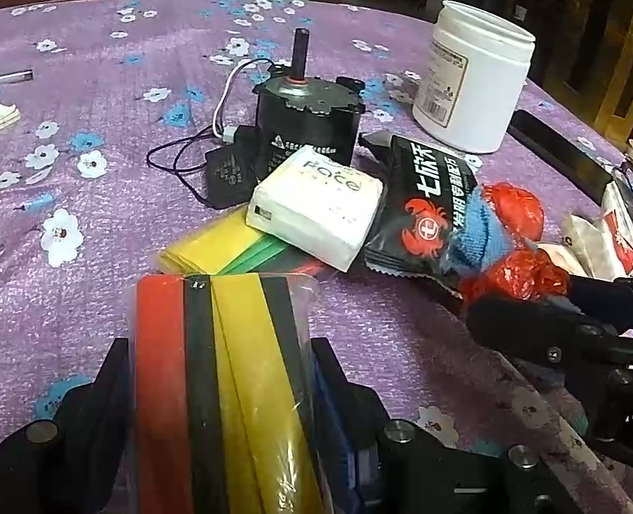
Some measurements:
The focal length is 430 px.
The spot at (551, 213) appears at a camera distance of 294 millimetres.
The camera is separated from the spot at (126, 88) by 296 millimetres.
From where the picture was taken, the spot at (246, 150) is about 222 millimetres away.
